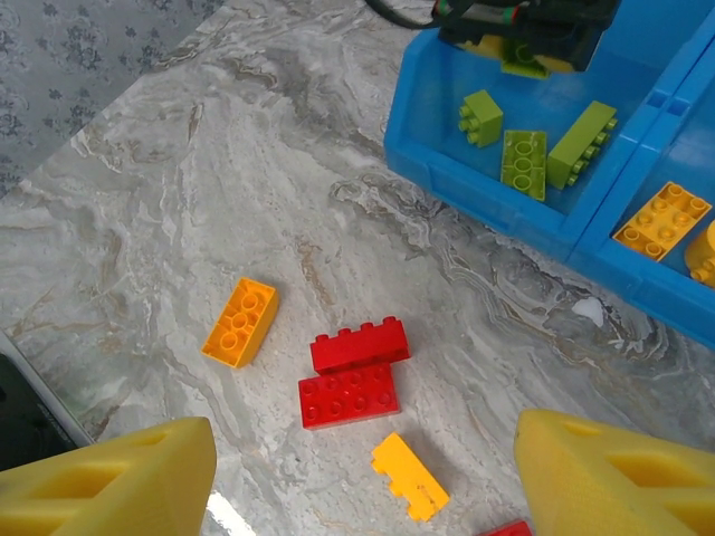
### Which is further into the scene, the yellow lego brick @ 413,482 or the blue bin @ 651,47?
The blue bin

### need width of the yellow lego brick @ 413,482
2.4 cm

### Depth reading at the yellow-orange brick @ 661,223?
29.5 cm

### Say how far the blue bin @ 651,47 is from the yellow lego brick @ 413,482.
39.0 cm

